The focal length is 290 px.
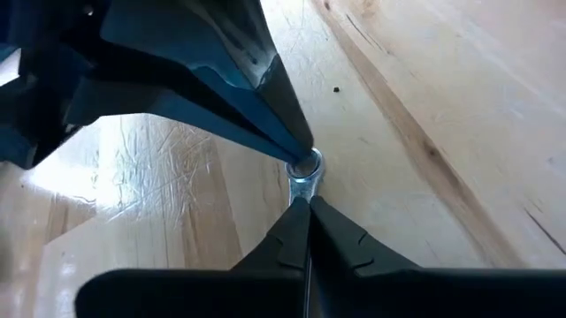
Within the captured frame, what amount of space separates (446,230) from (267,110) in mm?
63

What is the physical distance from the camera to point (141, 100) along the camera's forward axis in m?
0.089

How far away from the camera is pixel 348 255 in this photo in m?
0.063

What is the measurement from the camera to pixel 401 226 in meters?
0.084

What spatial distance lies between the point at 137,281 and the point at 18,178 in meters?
0.188

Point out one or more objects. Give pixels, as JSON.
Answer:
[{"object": "silver wrench", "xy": [304, 168]}]

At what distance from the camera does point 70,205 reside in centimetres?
14.0

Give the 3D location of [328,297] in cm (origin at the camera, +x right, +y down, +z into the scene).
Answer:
(1.2, 3.7, 7.7)

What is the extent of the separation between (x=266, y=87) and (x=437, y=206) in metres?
0.062

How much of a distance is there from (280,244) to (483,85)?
8.2 centimetres

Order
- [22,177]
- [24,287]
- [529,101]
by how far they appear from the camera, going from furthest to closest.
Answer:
[22,177] → [24,287] → [529,101]

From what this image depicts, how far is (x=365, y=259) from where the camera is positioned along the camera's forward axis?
0.062 meters

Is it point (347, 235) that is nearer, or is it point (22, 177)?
point (347, 235)

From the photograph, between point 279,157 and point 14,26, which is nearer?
point 14,26

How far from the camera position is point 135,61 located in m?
0.082

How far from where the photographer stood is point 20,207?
15.2cm

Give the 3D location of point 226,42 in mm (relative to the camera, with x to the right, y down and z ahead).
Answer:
(-16, -33, 79)

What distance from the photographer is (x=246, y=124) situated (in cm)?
9.7
